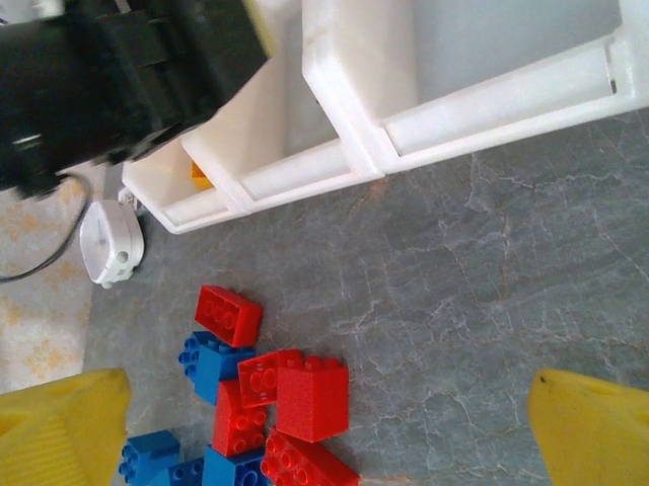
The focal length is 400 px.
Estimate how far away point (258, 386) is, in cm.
27.3
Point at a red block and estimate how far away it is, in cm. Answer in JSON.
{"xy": [311, 398], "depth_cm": 22.4}
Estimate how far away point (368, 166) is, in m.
0.211
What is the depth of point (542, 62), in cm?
14.7
